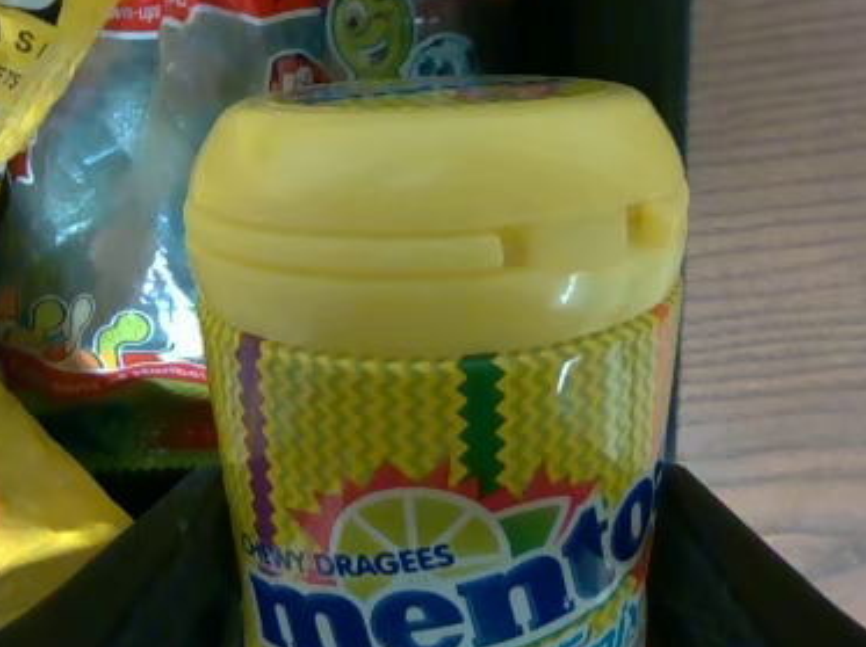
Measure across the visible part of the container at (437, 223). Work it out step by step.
True span ≈ 4.7 cm
Edges: (209, 368), (671, 364)
Span in pixels = sqrt((671 - 209)^2 + (368 - 364)^2) = 462 px
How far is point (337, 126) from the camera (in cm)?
6.7
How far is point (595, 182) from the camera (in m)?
0.068
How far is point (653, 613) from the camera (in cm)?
8.9
